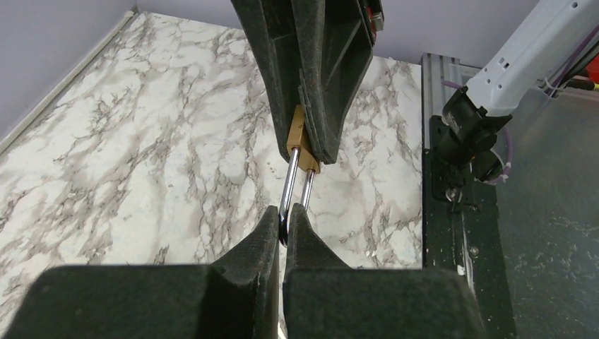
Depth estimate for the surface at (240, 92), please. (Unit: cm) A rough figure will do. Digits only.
63

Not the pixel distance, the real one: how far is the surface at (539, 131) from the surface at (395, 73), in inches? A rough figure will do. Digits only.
13

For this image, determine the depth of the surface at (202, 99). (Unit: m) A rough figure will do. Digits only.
0.61

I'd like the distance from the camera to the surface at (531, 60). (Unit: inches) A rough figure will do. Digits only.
15

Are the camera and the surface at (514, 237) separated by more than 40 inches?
Nope

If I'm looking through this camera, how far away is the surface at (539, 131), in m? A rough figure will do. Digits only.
0.63

